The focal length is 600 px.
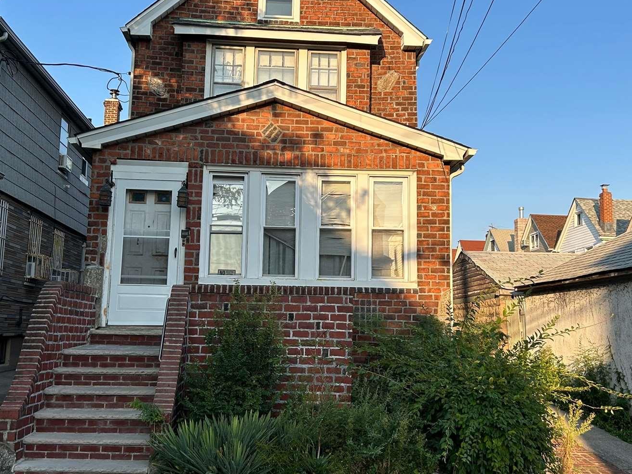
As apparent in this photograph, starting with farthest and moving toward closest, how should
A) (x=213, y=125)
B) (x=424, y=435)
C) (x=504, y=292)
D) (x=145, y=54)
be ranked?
(x=504, y=292) > (x=145, y=54) > (x=213, y=125) > (x=424, y=435)

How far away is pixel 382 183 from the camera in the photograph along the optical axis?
938 centimetres

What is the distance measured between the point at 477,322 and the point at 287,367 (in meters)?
2.60

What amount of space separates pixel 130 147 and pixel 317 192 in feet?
9.50

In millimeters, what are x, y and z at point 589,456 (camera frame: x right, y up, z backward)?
(3673, -2943, -8189)

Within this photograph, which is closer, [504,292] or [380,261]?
[380,261]

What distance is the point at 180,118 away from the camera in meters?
8.92

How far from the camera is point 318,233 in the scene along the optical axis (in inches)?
361

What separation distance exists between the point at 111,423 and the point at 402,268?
185 inches

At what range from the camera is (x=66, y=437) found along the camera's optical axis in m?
6.42

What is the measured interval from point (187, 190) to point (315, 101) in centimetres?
235

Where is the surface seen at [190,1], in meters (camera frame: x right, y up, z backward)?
(-2.43, 4.54, -11.50)

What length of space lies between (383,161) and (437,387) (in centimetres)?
388

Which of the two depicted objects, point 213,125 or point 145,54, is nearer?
point 213,125

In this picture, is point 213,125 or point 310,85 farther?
point 310,85

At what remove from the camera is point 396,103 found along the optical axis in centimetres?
1160

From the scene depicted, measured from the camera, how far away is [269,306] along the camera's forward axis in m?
7.99

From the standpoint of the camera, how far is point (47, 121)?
15881 mm

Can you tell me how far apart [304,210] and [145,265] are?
8.33 ft

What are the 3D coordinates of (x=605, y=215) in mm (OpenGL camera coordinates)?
(15292, 1157, -32110)

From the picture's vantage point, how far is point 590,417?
683cm

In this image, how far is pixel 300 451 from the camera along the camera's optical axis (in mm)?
5984

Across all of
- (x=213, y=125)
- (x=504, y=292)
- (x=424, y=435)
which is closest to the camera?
(x=424, y=435)
